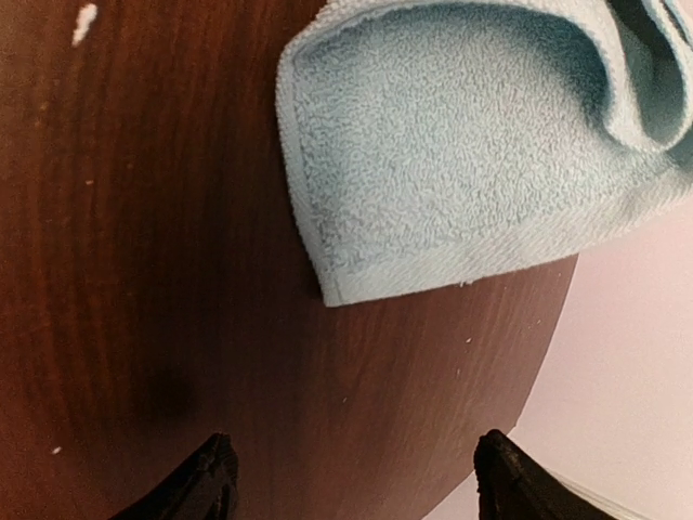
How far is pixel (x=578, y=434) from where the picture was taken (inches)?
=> It's about 16.6 in away.
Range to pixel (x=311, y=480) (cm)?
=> Roughly 14.8 cm from the viewpoint.
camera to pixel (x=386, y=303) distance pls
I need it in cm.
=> Estimated at 14.3 cm.
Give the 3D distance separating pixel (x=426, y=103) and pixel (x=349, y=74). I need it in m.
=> Roughly 0.023 m in a straight line.
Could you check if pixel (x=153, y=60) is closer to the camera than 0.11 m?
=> Yes
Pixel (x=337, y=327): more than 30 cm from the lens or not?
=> No
